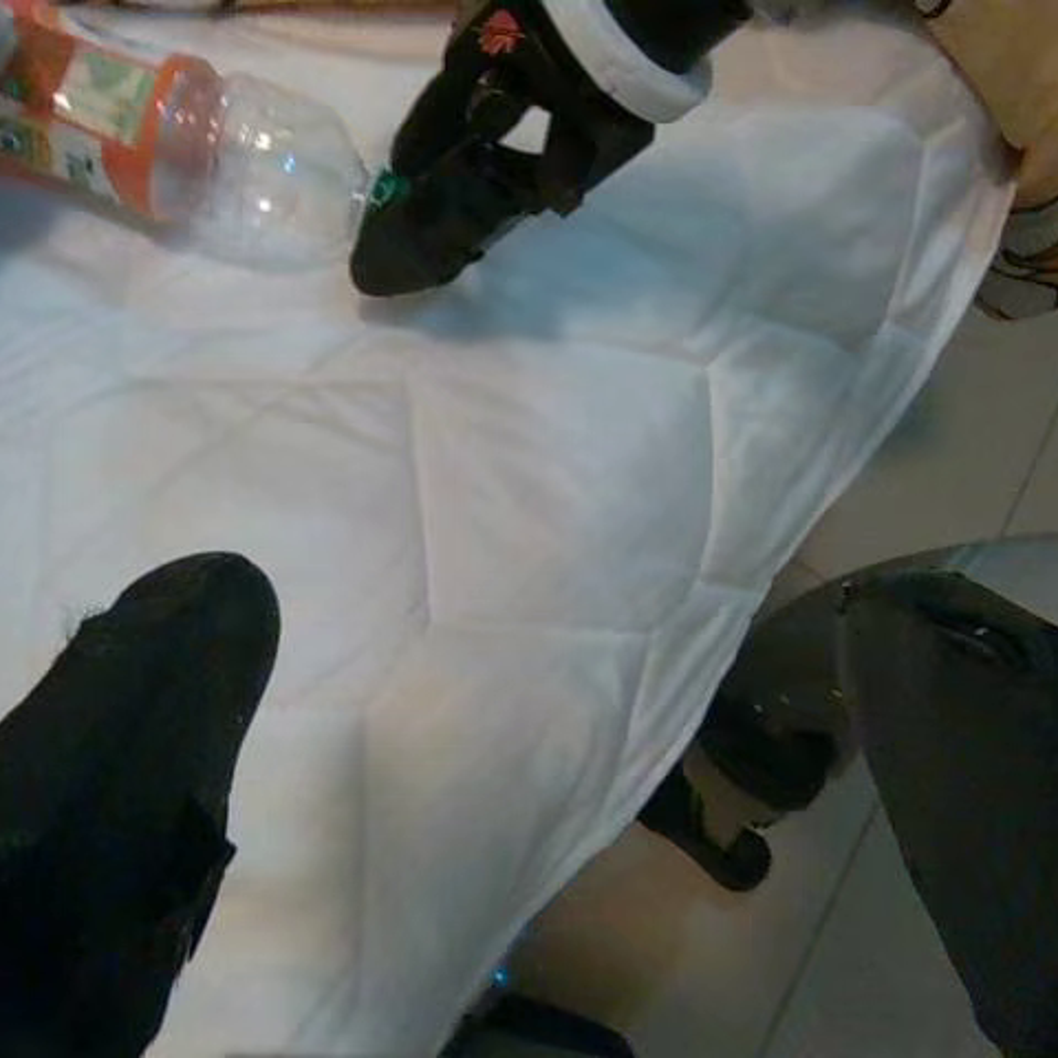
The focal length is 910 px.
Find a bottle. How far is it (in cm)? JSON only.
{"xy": [239, 166], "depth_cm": 30.3}
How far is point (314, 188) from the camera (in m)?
0.308
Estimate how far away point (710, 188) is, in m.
0.337
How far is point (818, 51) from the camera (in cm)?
36.8
